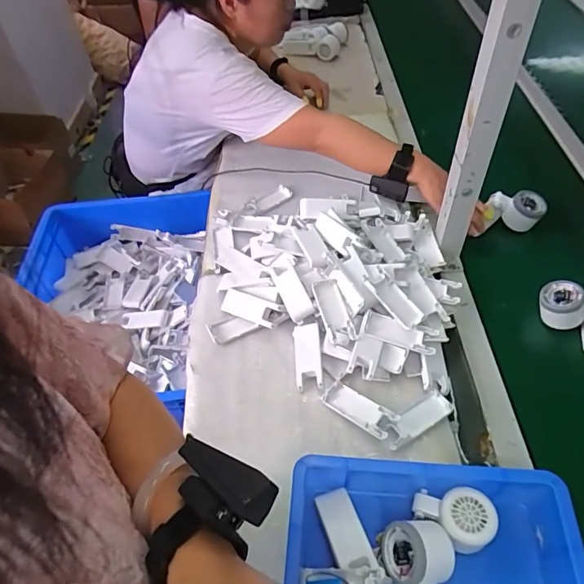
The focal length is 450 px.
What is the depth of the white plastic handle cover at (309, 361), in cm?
66.0
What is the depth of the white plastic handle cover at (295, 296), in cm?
70.5
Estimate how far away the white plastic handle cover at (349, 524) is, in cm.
49.8
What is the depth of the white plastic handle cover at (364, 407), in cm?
60.9
